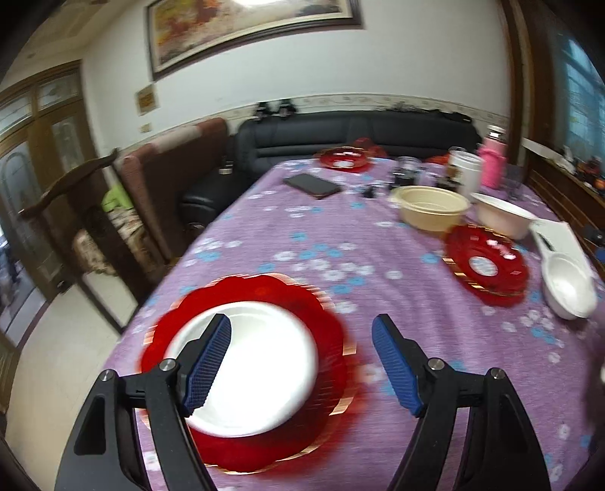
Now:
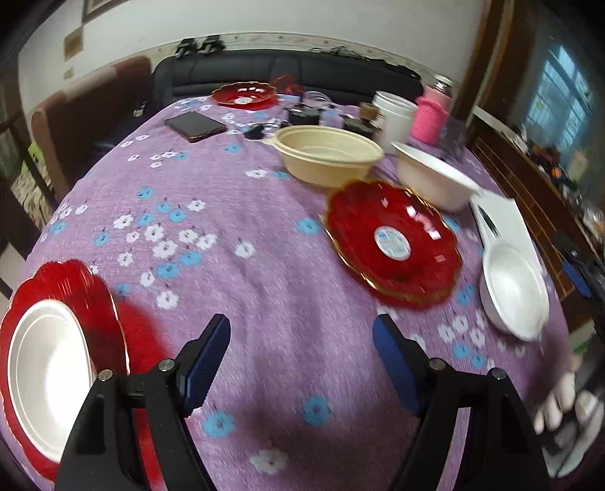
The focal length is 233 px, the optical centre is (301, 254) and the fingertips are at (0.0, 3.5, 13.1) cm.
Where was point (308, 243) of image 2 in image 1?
[433, 269]
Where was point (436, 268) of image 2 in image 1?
[512, 280]
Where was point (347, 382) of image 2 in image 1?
[474, 349]
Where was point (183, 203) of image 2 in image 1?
[337, 244]
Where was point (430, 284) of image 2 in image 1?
[511, 290]
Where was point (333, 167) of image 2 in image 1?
[440, 216]
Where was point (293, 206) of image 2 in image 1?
[417, 246]
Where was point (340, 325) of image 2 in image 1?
[463, 316]
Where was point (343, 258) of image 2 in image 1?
[460, 276]
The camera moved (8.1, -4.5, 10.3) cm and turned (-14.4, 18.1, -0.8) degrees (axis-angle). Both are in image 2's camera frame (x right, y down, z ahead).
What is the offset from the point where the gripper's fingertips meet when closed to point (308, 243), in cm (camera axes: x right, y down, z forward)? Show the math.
In image 1: (433, 269)
Lens distortion: too large to triangulate
Depth by eye ≈ 22.9 cm
Right of the camera = (x − centre x) × depth / focal length = (308 − 301) × 22.9 / 233 = 0.7 cm
Down from the camera = (y − centre y) × depth / focal length = (243 − 254) × 22.9 / 233 = -1.1 cm
Offset = (right, down, depth) − fingertips = (0.7, -1.1, 22.9) − (0.0, 3.5, 13.1) = (0.7, -4.6, 9.8) cm
Is that point where the fingertips would close? no
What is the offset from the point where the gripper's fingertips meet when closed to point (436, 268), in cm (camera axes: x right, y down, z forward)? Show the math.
In image 1: (512, 280)
Lens distortion: too large to triangulate
Depth by eye ≈ 21.9 cm
Right of the camera ≈ 14.4 cm
Down from the camera ≈ 1.6 cm
Offset = (right, down, depth) − fingertips = (14.4, 1.6, 21.9) − (0.0, 3.5, 13.1) = (14.4, -1.9, 8.8) cm
Is that point where the fingertips would close? no
